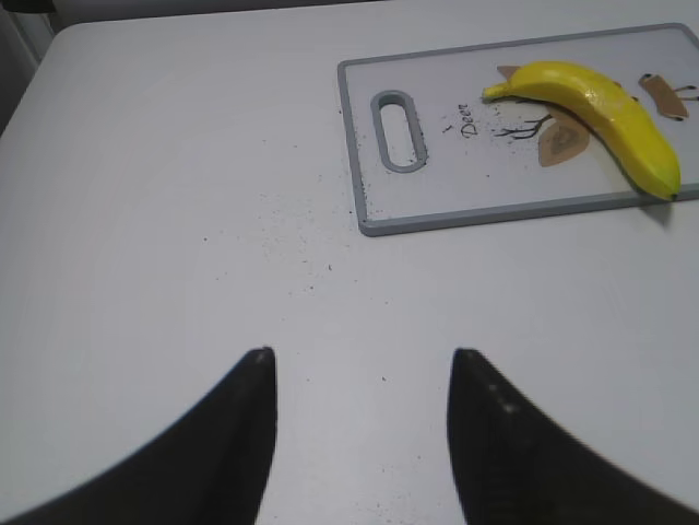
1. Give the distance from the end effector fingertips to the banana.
40.2 centimeters
